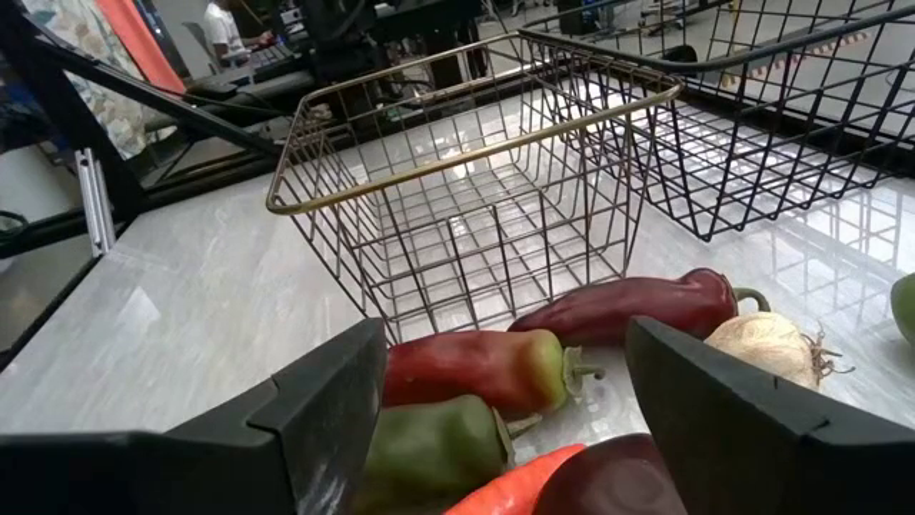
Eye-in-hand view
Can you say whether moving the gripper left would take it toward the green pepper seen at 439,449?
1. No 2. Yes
2

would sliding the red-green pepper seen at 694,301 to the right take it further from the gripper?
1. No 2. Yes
2

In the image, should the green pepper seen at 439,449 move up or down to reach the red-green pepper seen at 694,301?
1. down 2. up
2

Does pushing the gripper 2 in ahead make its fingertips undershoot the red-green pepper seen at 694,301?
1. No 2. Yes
2

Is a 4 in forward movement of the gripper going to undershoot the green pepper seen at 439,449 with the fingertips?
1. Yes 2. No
2

